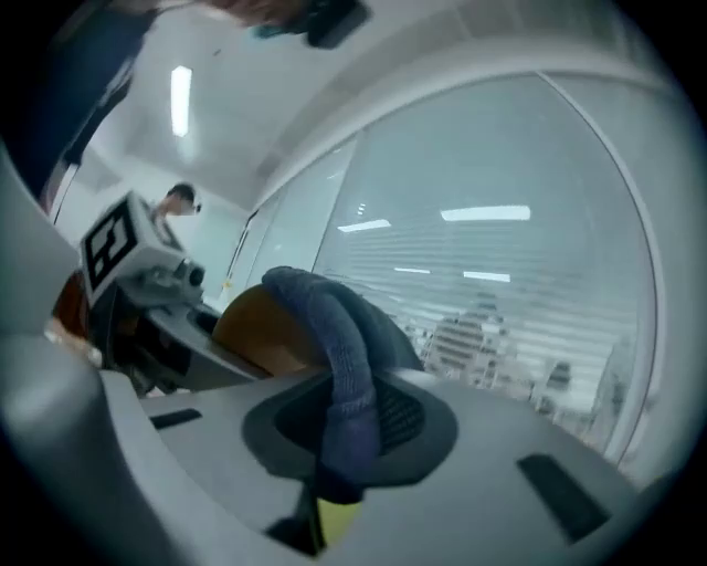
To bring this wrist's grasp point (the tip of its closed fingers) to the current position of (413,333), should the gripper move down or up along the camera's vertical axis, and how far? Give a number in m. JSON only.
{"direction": "down", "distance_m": 0.076}

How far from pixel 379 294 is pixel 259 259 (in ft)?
4.550

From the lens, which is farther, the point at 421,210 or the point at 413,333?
the point at 421,210

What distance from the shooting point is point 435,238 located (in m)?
0.409

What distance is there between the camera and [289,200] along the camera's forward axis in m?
1.356

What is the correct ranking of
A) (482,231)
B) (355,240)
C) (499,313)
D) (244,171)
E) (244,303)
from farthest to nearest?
(244,171)
(355,240)
(482,231)
(499,313)
(244,303)

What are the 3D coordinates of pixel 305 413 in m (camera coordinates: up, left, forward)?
(-0.063, 0.023, 0.065)

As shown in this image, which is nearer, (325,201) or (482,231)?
(482,231)

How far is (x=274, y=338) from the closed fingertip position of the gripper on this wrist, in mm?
51

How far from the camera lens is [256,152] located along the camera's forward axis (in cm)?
230.1

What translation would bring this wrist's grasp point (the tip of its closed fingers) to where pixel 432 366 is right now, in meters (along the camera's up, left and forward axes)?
(-0.139, -0.183, 0.221)

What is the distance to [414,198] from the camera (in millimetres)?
488

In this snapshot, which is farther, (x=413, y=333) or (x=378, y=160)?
(x=378, y=160)

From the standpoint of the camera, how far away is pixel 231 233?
278.3 cm

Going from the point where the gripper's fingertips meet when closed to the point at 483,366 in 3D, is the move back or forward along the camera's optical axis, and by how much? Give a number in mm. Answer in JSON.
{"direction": "forward", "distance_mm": 154}

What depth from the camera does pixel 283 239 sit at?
113.9 cm

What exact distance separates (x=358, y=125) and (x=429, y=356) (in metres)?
1.412

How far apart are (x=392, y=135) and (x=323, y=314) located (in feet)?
3.164

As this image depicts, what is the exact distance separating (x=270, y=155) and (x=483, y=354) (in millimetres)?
3635

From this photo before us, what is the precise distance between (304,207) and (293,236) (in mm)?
222

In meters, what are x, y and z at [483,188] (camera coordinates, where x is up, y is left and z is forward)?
(0.244, -0.344, 0.343)

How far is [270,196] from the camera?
203.3cm

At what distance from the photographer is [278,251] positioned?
112.1 cm

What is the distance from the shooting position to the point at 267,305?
0.109 meters

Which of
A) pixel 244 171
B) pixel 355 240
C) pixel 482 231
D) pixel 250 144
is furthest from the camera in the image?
pixel 244 171

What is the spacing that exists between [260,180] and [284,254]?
308.0 cm

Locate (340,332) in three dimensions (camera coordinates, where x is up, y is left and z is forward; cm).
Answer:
(-2.8, 0.7, 8.7)
